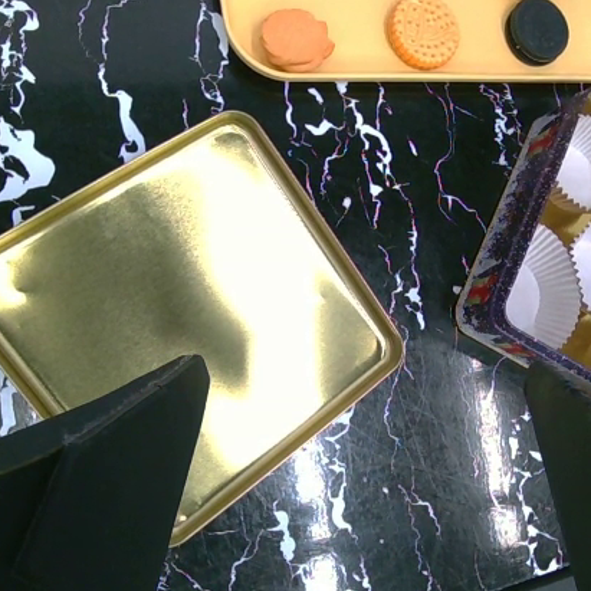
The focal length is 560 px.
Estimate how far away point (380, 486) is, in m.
0.337
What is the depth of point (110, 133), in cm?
30.0
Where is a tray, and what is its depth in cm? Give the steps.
Position in the image: (197, 249)
Opposite edges: (85, 188), (286, 456)
Size in pixels = √((286 - 85)² + (456 - 188)²) = 335 px
Actual size ≈ 17.8 cm
Distance from the camera = focal length × actual size / size in pixels = 560 × 17.8 / 335 = 29.8 cm
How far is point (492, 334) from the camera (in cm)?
33.6
